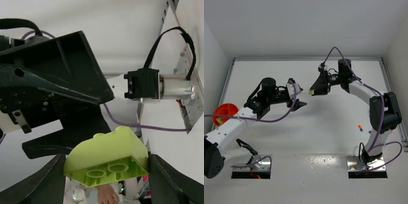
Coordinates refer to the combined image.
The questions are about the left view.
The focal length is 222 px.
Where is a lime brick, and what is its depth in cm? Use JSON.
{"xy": [107, 155], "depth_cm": 12.7}
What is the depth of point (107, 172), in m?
0.143
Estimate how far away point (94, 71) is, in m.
0.176
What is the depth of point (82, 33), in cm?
19.4
